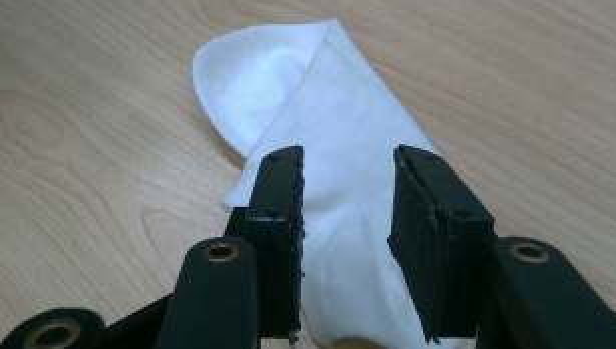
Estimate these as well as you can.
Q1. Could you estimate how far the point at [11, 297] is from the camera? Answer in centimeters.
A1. ~14.8 centimeters.

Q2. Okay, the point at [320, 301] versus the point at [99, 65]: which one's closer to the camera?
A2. The point at [320, 301].

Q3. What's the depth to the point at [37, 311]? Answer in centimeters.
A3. ~14.6 centimeters.

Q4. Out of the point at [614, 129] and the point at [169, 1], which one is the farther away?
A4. The point at [169, 1].

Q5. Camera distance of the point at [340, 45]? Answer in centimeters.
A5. ~18.0 centimeters.

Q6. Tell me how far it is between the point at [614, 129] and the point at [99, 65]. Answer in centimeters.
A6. ~23.1 centimeters.

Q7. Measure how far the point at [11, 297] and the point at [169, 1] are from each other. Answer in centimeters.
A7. ~15.6 centimeters.

